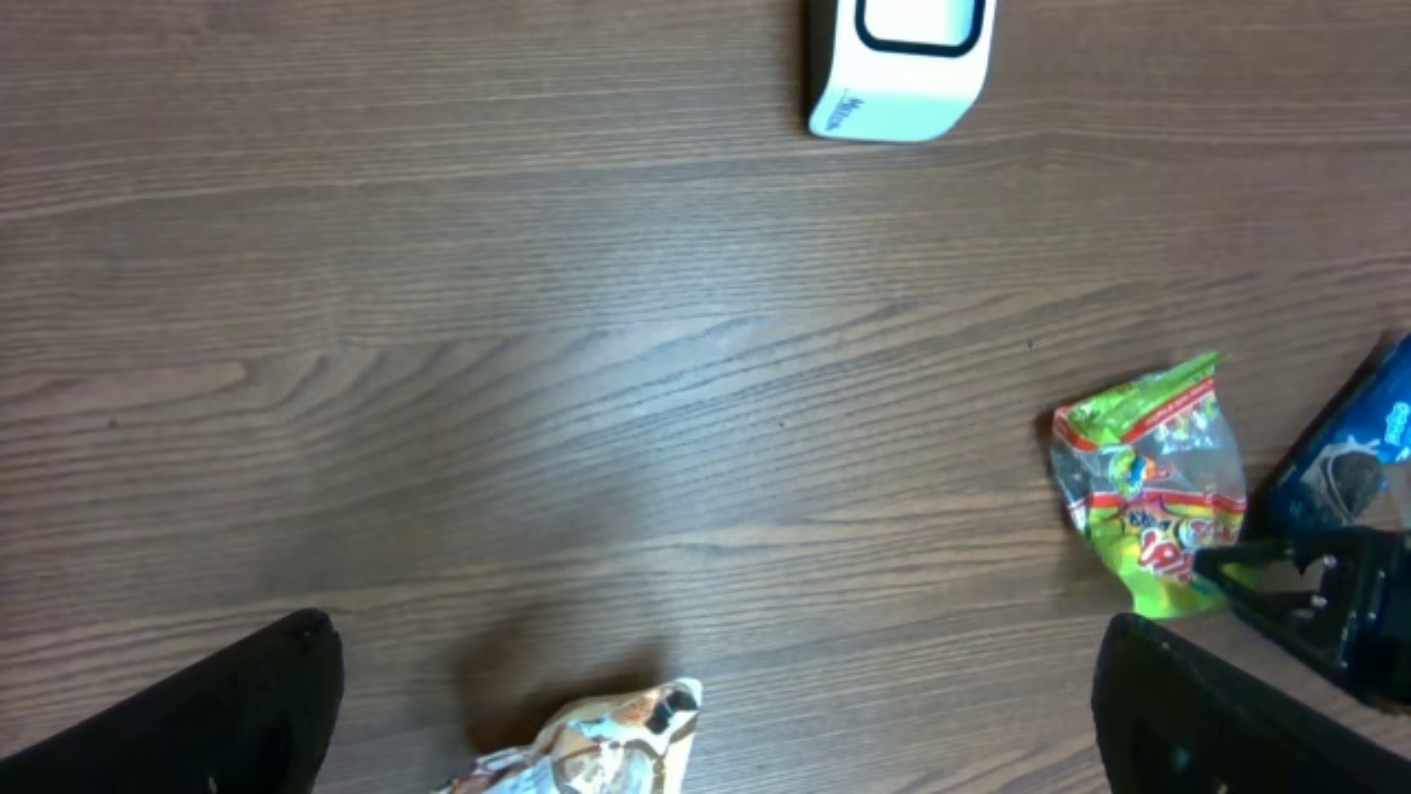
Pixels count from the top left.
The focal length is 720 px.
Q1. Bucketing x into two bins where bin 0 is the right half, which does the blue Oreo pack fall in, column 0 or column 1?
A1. Column 0.

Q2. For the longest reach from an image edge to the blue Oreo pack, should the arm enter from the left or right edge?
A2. Left.

